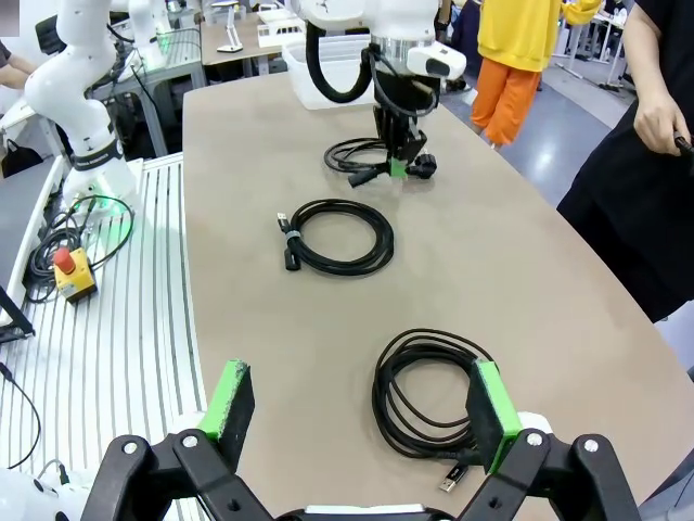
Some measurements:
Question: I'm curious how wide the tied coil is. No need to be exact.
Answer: 15 cm

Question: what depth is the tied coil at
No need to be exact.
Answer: 53 cm

